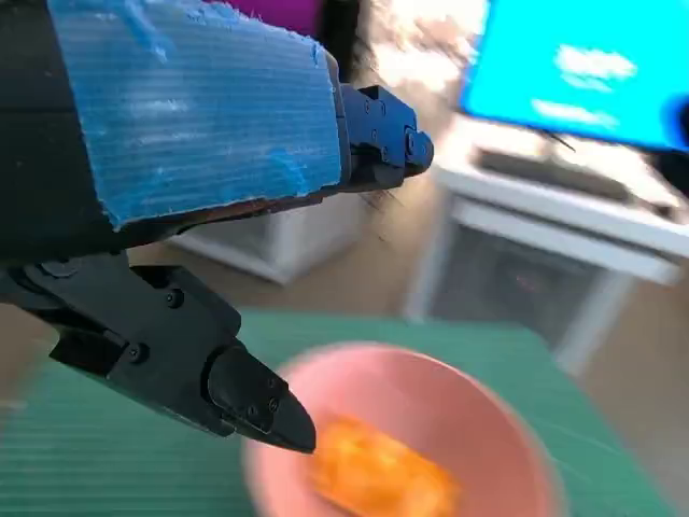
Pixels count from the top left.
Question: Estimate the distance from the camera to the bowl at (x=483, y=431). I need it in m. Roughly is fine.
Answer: Estimated at 0.34 metres.

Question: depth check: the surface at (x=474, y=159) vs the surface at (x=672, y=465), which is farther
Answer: The surface at (x=672, y=465), I'd say.

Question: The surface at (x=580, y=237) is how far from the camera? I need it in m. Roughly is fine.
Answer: That's 1.03 metres.

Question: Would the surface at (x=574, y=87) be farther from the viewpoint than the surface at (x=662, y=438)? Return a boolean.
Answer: False

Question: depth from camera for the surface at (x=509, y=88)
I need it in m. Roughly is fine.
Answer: Around 1.13 metres.

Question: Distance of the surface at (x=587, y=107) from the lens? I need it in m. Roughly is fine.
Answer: That's 1.10 metres.

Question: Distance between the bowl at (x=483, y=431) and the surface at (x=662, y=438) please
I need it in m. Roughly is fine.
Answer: The distance is about 1.62 metres.

